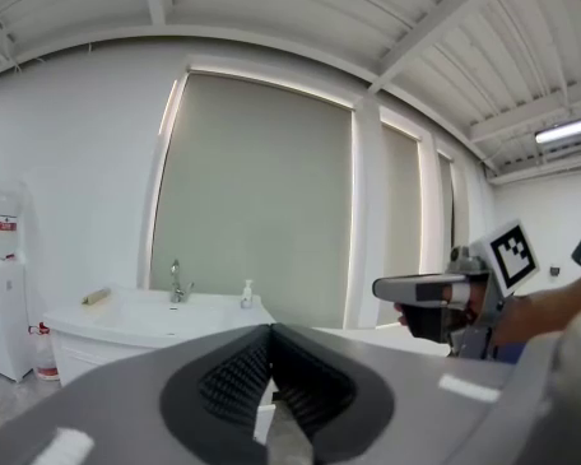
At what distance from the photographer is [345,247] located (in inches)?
64.37

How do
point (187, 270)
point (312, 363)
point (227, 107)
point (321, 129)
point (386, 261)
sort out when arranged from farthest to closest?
point (386, 261)
point (321, 129)
point (227, 107)
point (187, 270)
point (312, 363)

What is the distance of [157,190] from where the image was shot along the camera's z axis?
1108 mm

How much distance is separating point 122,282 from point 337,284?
1.565 m

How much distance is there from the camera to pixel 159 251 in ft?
3.642

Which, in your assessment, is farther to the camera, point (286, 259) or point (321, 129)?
point (321, 129)

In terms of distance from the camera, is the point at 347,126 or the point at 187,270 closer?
the point at 187,270

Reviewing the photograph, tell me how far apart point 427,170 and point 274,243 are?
204.9 centimetres

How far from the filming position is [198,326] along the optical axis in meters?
0.901

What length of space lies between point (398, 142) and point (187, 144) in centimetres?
215.2

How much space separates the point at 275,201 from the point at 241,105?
85.9 centimetres

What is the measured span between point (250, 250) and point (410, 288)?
1.213 meters

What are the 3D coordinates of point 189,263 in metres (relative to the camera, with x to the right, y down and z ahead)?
(-0.682, 0.209, 1.177)

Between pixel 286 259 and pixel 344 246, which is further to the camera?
pixel 344 246

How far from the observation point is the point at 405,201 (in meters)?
1.938

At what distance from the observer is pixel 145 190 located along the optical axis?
95.1cm

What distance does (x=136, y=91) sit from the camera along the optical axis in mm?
928

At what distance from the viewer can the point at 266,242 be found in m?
1.384

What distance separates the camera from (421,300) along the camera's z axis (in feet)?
0.636

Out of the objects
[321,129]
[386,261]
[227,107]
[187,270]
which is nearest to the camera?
[187,270]

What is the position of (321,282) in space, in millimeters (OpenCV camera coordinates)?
(257, 402, 1536)

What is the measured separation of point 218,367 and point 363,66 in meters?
2.143

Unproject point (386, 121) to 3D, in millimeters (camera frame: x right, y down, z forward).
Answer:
(1086, -1214, 1884)
